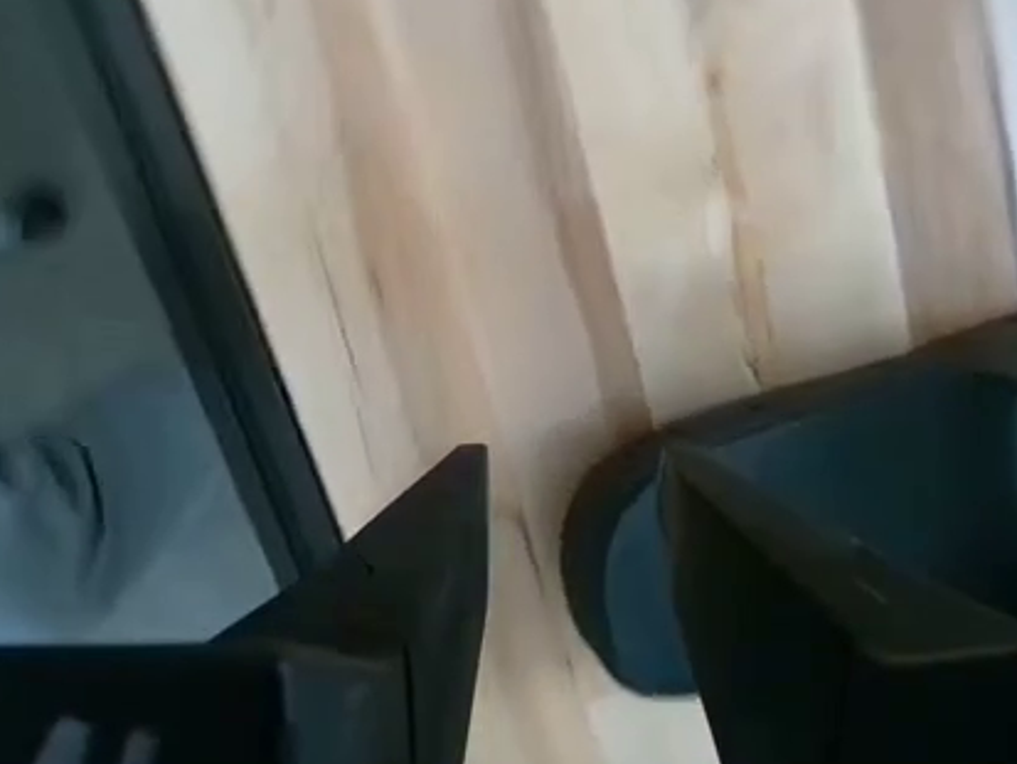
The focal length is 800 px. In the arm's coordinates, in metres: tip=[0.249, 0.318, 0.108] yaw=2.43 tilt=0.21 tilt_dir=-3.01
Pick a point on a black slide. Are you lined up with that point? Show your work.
Black slide: at (939, 499)
Spot straight below the gripper: (488, 321)
Offset right in the picture ≈ 0.139 m
Offset up in the picture ≈ -0.058 m
Picture right, in the arm's axes = (cos(yaw), sin(yaw)) = (cos(2.43), sin(2.43)) = (-0.757, 0.653)
Picture up, in the arm's axes = (-sin(yaw), cos(yaw)) = (-0.653, -0.757)
Move = offset right × picture right + offset up × picture up = 0.139 × (-0.757, 0.653) + (-0.058) × (-0.653, -0.757) = (-0.067, 0.135) m
Goal = tip + move = (0.249, 0.318) + (-0.067, 0.135) = (0.182, 0.453) m
Length of the move = √((-0.067)² + 0.135²) = 0.151 m
Lined up (within 0.02 m)? 0.151 ≥ 0.02, so no
